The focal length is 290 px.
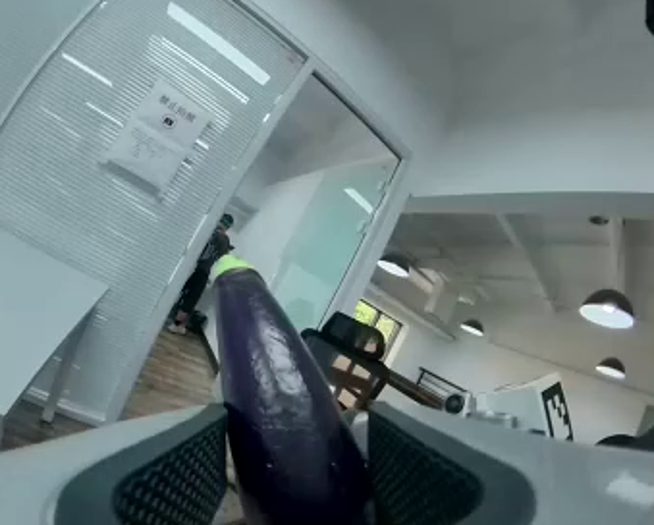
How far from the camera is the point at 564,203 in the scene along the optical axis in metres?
1.408

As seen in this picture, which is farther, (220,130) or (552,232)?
(552,232)

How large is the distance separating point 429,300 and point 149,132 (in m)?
4.912

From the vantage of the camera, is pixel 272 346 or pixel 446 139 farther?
pixel 446 139

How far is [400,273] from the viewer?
5174 mm

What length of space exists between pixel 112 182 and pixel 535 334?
7.304 m

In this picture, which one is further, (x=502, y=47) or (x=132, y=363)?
(x=502, y=47)

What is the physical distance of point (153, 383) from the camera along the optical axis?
194.8 centimetres

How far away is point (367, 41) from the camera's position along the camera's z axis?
1.805 meters

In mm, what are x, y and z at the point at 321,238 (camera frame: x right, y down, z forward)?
(-45, -193, 2305)

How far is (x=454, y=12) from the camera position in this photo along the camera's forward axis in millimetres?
1936

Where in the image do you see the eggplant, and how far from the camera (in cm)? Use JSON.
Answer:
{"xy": [280, 419], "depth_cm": 10.0}

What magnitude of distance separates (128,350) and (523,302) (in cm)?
720.8

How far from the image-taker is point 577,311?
500.2cm

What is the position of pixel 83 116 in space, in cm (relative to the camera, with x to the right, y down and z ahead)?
(-111.6, -68.3, 101.0)

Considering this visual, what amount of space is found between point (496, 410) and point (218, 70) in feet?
5.715

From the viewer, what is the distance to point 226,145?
140.3 cm

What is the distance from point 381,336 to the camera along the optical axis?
1.548 m
